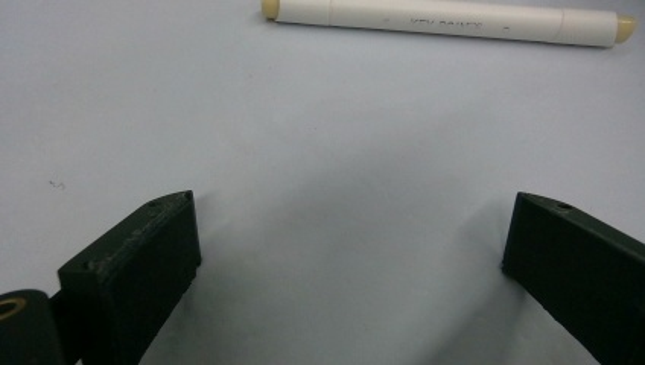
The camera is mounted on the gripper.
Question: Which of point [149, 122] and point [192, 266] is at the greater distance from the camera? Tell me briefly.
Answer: Out of point [149, 122] and point [192, 266], the one further from the camera is point [149, 122].

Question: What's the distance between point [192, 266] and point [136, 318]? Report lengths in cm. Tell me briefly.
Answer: Going straight from point [192, 266] to point [136, 318] covers 3.3 cm.

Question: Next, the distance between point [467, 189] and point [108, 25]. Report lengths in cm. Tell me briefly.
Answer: Point [467, 189] and point [108, 25] are 16.5 cm apart.

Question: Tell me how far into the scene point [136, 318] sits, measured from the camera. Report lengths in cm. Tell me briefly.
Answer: Seen from the camera, point [136, 318] lies at a depth of 6.0 cm.

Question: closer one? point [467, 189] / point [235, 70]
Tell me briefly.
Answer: Between point [467, 189] and point [235, 70], the lens is nearest to point [467, 189].

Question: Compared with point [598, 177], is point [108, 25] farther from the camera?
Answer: Yes

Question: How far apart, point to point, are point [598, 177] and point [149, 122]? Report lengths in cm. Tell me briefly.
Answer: The 3D distance between point [598, 177] and point [149, 122] comes to 15.9 cm.

